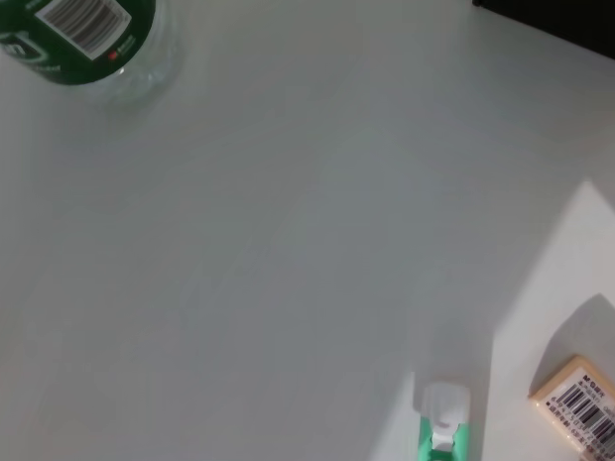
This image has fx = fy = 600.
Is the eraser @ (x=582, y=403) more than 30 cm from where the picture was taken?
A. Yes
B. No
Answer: B
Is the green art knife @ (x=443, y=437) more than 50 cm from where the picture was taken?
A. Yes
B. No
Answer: B
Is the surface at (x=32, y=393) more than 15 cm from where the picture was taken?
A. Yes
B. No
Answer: A
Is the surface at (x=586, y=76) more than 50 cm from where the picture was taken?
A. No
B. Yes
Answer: A
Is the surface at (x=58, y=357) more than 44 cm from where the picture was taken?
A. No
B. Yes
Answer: A
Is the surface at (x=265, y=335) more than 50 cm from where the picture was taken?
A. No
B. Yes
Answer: A
